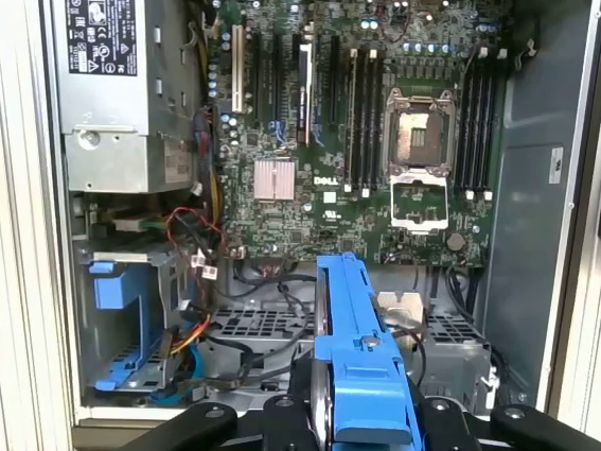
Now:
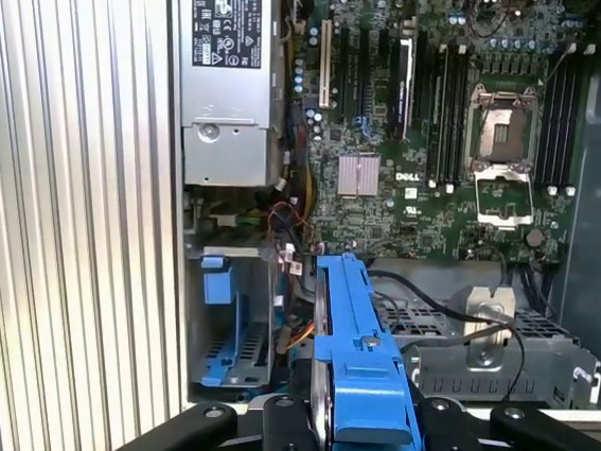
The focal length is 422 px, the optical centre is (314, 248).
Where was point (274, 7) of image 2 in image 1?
[155, 14]
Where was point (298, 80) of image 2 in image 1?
[212, 85]
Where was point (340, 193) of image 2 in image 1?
[257, 197]
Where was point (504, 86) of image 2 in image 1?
[420, 90]
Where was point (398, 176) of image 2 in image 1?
[316, 180]
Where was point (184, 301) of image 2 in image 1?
[72, 307]
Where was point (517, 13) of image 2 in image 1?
[429, 17]
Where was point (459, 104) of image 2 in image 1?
[375, 108]
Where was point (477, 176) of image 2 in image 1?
[393, 180]
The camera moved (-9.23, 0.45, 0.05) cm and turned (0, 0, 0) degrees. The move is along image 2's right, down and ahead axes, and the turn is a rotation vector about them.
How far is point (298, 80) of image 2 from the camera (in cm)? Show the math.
Match in image 1: (212, 85)
Lens distortion: small
Without the rotation = (212, 85) rotated by (0, 0, 0) degrees = (212, 85)
Disparity in x = 212 - 298 = -86 px
Pixels from centre = 212 - 314 = -102 px
Depth = (focal length * move right - pixels from centre * move ahead) / disparity = (422 * (-9.23) - (-102) * 0.05) / (-86) = (-3895.06 - (-5.1)) / (-86) = -3889.96 / (-86) = 45.2 cm
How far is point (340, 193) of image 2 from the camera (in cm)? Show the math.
Match in image 1: (257, 197)
Lens distortion: small
Without the rotation = (257, 197) rotated by (0, 0, 0) degrees = (257, 197)
Disparity in x = 257 - 340 = -83 px
Pixels from centre = 257 - 314 = -57 px
Depth = (focal length * move right - pixels from centre * move ahead) / disparity = (422 * (-9.23) - (-57) * 0.05) / (-83) = (-3895.06 - (-2.85)) / (-83) = -3892.21 / (-83) = 46.9 cm
